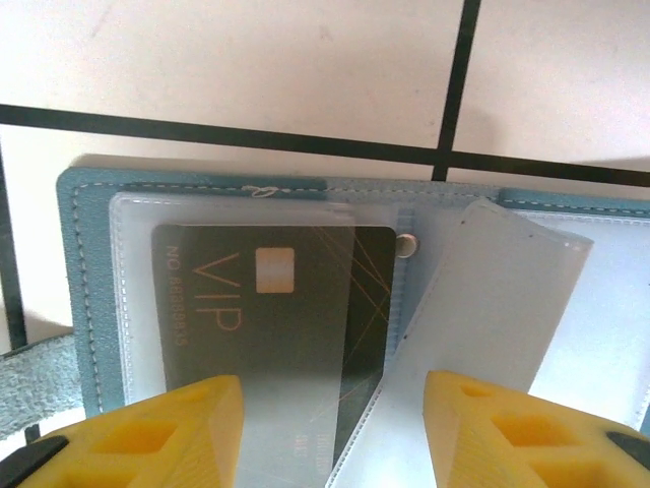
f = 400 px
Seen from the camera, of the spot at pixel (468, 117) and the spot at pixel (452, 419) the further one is the spot at pixel (468, 117).
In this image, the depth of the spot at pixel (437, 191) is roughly 9.8 centimetres.
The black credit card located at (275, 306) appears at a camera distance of 8.7 centimetres.
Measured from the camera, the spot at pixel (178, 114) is 8.6 centimetres away.
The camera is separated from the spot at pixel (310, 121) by 9.1 centimetres.
